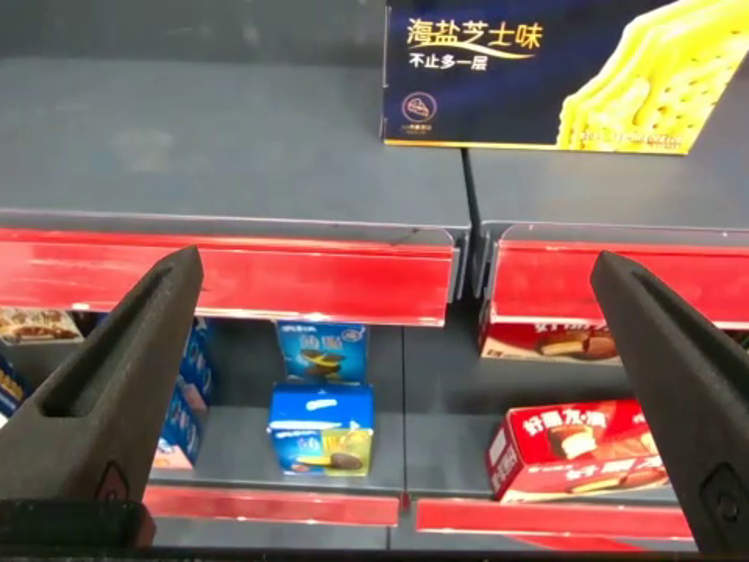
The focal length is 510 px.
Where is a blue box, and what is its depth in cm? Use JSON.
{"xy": [320, 412], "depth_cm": 47.1}
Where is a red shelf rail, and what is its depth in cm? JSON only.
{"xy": [275, 278], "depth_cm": 23.8}
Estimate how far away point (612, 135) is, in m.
0.258
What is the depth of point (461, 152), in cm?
26.9
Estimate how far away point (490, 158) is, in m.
0.263
